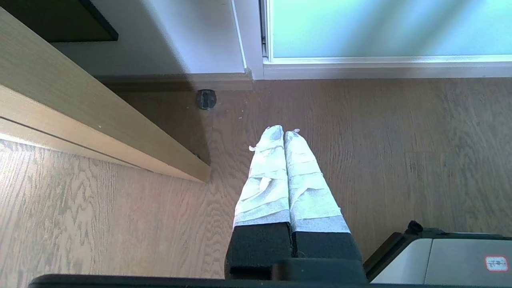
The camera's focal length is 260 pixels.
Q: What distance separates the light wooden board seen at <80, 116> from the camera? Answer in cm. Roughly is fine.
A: ~23 centimetres
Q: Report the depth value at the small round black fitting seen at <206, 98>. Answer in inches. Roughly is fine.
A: ~30 inches
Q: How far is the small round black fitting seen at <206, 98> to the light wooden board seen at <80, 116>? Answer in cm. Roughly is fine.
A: ~54 centimetres
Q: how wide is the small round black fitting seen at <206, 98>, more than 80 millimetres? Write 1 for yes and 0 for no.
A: 0
